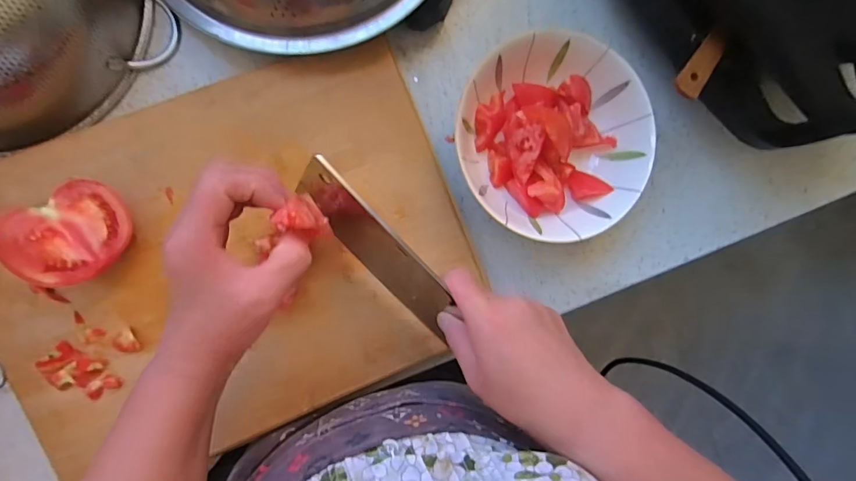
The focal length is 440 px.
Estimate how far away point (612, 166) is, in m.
0.37
